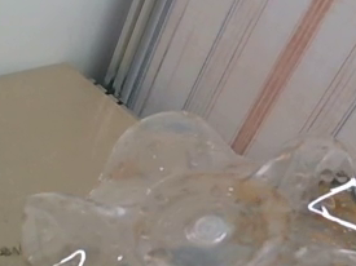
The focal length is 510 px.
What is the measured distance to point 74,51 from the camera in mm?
900

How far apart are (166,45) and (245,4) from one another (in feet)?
0.541

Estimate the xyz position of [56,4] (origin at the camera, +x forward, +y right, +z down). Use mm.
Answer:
(794, -182, -195)

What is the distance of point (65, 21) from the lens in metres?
0.832

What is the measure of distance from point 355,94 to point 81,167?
39.1cm

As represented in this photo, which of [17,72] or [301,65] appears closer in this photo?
[301,65]

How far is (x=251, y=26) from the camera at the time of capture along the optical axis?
755mm

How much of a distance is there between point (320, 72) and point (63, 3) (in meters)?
0.406

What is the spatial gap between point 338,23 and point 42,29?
447mm

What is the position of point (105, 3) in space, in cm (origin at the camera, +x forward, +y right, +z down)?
(87.7, -12.0, -22.0)

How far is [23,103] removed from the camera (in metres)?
0.766

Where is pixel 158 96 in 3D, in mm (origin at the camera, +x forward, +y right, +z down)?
(896, -32, -64)

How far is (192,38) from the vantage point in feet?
2.696

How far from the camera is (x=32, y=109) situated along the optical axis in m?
0.765

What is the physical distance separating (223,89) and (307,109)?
0.146m

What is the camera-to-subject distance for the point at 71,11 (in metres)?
0.829

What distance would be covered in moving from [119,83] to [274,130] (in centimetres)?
30.4

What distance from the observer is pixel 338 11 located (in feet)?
2.208

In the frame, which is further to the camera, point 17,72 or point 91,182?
point 17,72

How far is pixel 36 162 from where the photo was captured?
2.234 ft
